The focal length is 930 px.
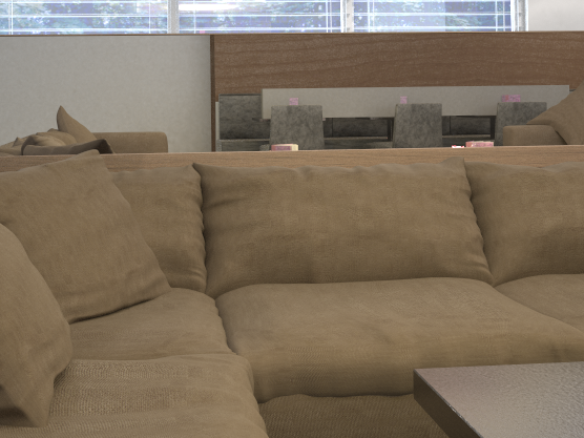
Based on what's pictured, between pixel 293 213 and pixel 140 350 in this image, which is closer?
pixel 140 350

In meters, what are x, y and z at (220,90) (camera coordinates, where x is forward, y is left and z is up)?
(2.48, 0.19, 0.34)

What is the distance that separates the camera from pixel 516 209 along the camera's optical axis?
7.62 feet

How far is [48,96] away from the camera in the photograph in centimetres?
241

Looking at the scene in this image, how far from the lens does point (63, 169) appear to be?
2006 millimetres

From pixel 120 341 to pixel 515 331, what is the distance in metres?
0.73

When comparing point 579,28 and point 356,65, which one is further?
point 579,28

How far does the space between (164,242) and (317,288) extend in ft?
1.20

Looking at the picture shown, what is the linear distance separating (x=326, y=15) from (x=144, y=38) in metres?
6.92

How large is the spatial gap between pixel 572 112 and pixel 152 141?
46.4 inches

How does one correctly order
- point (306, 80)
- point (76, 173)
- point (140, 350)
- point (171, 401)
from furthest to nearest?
point (306, 80)
point (76, 173)
point (140, 350)
point (171, 401)

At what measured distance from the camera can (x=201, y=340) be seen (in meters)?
1.76

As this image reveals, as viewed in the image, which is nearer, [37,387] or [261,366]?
[37,387]

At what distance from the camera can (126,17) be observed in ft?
28.9

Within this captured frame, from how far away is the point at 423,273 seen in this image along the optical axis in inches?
89.0

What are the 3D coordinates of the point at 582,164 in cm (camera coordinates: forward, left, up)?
(243, -74, 14)

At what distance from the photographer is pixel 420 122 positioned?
2583mm

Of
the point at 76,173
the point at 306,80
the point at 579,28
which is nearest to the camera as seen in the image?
the point at 76,173

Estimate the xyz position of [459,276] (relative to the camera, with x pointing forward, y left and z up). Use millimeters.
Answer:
(2278, -395, -132)

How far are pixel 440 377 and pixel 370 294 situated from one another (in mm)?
646

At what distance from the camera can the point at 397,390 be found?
176 cm

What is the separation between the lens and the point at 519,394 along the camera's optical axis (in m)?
1.39

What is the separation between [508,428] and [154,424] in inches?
18.2
